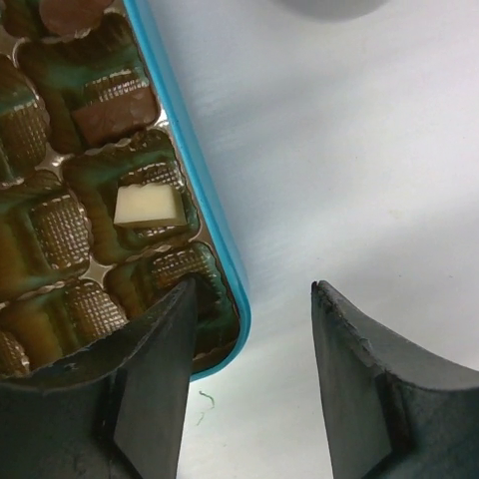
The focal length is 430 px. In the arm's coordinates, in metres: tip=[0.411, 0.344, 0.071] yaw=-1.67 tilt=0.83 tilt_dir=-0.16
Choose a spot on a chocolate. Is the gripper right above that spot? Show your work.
Chocolate: pixel (73, 20)
Going straight down, the gripper lands at: (245, 268)
Error right in the image ≈ -0.066 m
Error up in the image ≈ 0.098 m
Image right, in the arm's axes = (cos(yaw), sin(yaw)) = (cos(-1.67), sin(-1.67)) = (-0.099, -0.995)
Image up, in the arm's axes = (-sin(yaw), cos(yaw)) = (0.995, -0.099)
Move = error right × image right + error up × image up = -0.066 × (-0.099, -0.995) + 0.098 × (0.995, -0.099) = (0.104, 0.056) m
Target = tip + move = (0.411, 0.344) + (0.104, 0.056) = (0.515, 0.400) m
Distance to move = √(0.104² + 0.056²) = 0.118 m
Lined up (within 0.02 m)? 0.118 ≥ 0.02, so no
